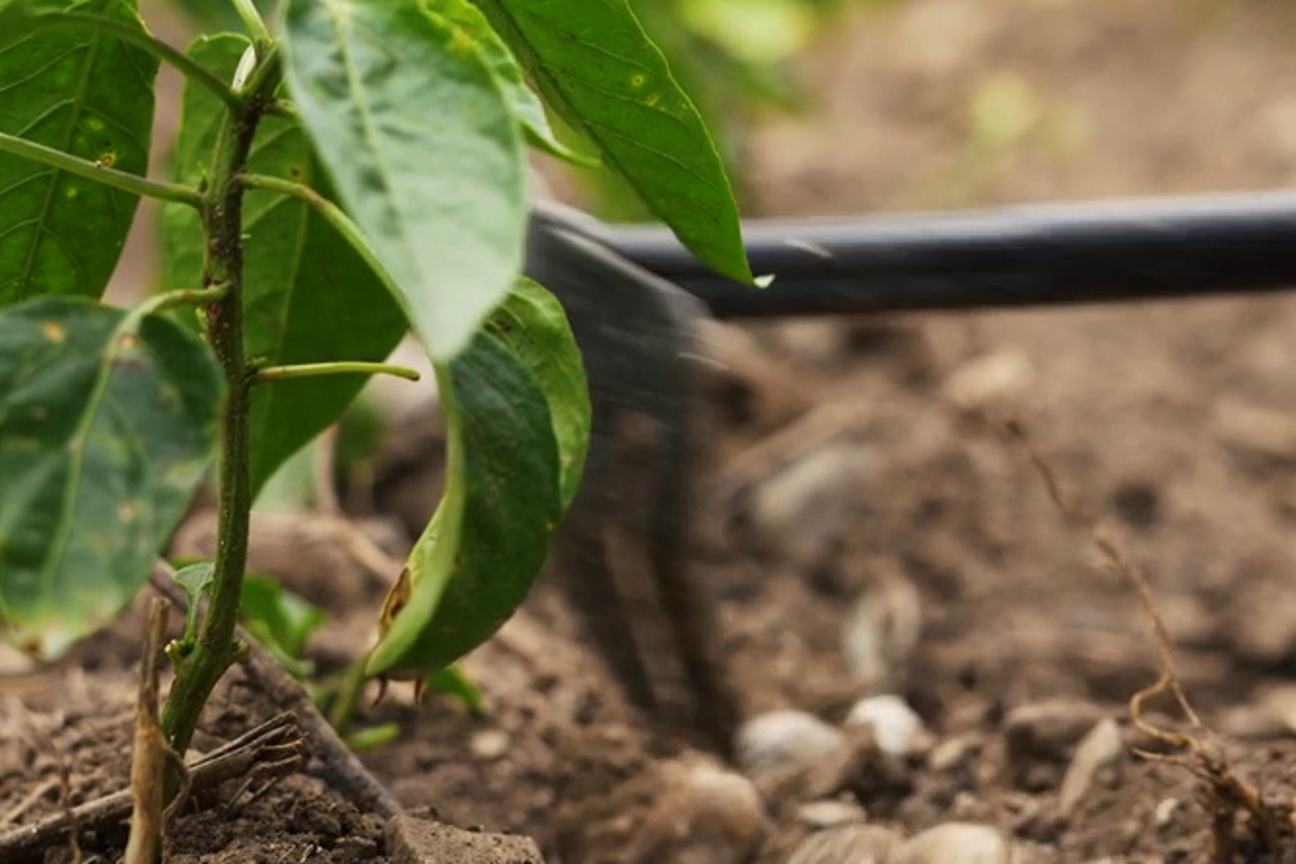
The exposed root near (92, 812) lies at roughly 42 centimeters from the camera.
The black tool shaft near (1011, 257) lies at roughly 53 centimeters from the camera.
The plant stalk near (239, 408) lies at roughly 39 centimeters from the camera.
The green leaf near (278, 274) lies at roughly 42 centimeters from the camera.
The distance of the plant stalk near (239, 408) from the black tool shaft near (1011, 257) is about 18 centimeters.
